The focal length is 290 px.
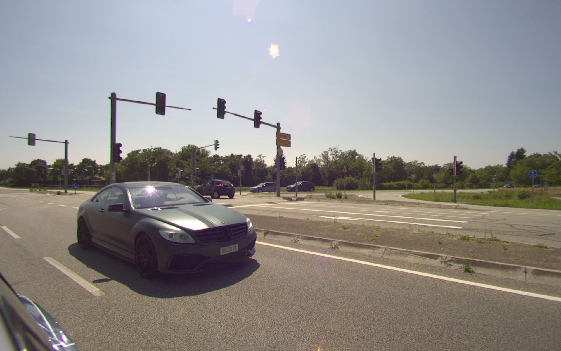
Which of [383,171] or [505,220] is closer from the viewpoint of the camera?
[505,220]

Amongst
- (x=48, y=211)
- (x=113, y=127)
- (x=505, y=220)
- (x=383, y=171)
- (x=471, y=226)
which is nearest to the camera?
(x=471, y=226)

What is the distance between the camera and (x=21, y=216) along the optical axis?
12308 millimetres

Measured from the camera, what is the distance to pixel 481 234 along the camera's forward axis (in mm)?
7025

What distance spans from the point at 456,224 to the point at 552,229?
2.13m

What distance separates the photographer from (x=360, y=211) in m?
12.3

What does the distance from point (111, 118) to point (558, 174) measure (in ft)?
133

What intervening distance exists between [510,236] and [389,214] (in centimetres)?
468

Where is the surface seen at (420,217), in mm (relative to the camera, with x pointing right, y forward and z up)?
(4975, 10077, -1455)

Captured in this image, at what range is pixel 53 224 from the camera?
9.69 meters

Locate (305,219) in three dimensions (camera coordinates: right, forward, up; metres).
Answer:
(1.04, 10.18, -1.52)

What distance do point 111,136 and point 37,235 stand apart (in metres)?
10.4

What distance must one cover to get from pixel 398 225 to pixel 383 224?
0.41 metres

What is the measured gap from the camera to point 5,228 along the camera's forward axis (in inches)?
354

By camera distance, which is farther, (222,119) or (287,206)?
(222,119)

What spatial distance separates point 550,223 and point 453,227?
3412 millimetres

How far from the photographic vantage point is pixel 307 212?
12186mm

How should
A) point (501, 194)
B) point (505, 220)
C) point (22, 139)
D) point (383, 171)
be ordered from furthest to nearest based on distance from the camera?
point (383, 171) → point (501, 194) → point (22, 139) → point (505, 220)

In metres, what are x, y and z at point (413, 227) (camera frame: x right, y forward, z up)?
(3.88, 8.26, -1.45)

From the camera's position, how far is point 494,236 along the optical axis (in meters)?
6.75

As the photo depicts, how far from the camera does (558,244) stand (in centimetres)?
584

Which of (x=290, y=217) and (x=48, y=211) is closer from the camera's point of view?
(x=290, y=217)

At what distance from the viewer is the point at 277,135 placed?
25607 millimetres
